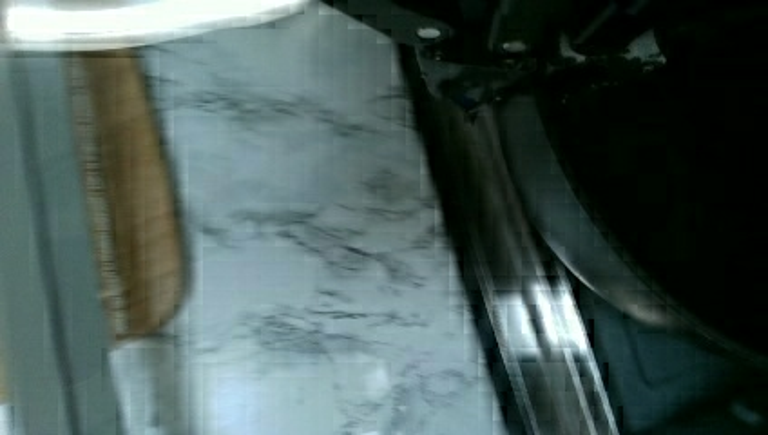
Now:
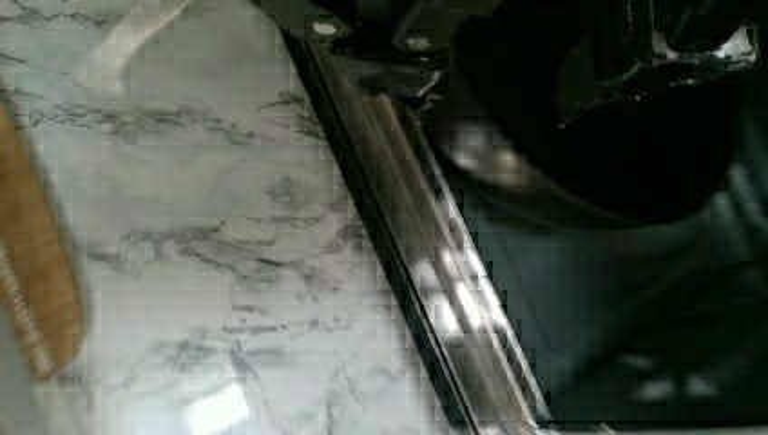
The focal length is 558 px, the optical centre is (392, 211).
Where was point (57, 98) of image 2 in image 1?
[193, 86]
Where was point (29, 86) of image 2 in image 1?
[168, 74]
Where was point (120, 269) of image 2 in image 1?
[223, 243]
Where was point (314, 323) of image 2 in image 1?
[393, 316]
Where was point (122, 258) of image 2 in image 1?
[226, 233]
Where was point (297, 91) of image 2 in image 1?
[402, 88]
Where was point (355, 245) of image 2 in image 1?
[444, 244]
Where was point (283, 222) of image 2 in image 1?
[375, 213]
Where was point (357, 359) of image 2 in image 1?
[432, 358]
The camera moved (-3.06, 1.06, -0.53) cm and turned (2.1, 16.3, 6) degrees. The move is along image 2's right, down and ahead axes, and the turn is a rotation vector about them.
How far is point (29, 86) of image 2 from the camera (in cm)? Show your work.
In image 1: (168, 74)
Lens distortion: small
With the camera's turn undone = (168, 74) rotated by (-2.1, -16.3, -6) degrees = (-59, 110)
Shift in x = -59 - 29 = -88 px
Pixels from centre = -59 - 392 = -451 px
Depth = (focal length * move right - pixels from centre * move ahead) / shift = (558 * (-3.06) - (-451) * (-0.53)) / (-88) = (-1707.48 - 239.03) / (-88) = -1946.51 / (-88) = 22.1 cm
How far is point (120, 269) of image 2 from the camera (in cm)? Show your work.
In image 1: (223, 243)
Lens distortion: small
With the camera's turn undone = (223, 243) rotated by (-2.1, -16.3, -6) degrees = (33, 299)
Shift in x = 33 - 120 = -87 px
Pixels from centre = 33 - 392 = -359 px
Depth = (focal length * move right - pixels from centre * move ahead) / shift = (558 * (-3.06) - (-359) * (-0.53)) / (-87) = (-1707.48 - 190.27) / (-87) = -1897.75 / (-87) = 21.8 cm
